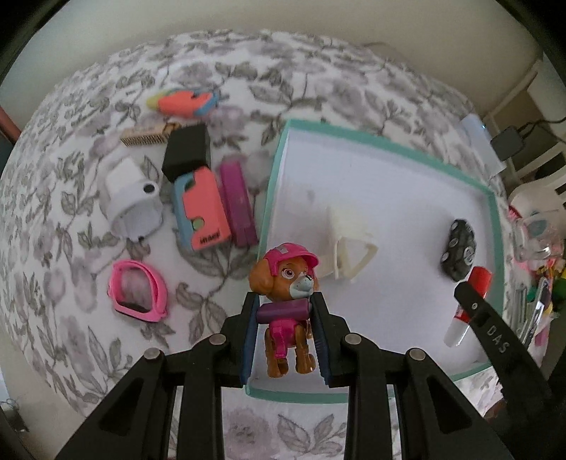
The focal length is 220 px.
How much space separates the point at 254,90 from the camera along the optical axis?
0.713 ft

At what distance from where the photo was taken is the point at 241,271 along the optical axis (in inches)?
6.87

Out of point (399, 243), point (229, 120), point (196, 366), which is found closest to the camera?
point (196, 366)

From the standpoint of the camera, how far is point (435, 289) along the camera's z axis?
0.583 feet

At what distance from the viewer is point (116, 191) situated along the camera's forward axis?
0.507 ft

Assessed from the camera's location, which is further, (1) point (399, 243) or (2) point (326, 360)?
(1) point (399, 243)

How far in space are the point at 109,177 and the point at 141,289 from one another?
116 millimetres

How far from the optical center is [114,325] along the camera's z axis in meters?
0.15

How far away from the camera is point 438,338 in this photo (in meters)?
0.17

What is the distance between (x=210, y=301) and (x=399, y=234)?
0.592 ft

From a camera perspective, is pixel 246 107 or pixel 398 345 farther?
pixel 246 107

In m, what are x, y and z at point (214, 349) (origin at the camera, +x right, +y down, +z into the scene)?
(-0.025, 0.039, 0.071)

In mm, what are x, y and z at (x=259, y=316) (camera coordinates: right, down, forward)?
(-11, 37, 104)

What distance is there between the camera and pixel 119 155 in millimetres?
190

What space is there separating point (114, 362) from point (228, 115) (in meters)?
0.29

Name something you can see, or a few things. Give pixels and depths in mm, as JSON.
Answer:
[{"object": "purple bar", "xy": [237, 201], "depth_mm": 178}, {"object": "pink cap", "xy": [290, 252], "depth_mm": 122}, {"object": "black block", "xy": [187, 150], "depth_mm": 165}, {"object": "car", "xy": [458, 249], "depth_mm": 165}, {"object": "orange toy", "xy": [184, 101], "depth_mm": 187}, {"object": "teal-rimmed white tray", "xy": [276, 170], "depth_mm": 165}]

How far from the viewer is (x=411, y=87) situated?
248 mm

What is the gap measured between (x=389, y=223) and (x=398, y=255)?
0.03 metres
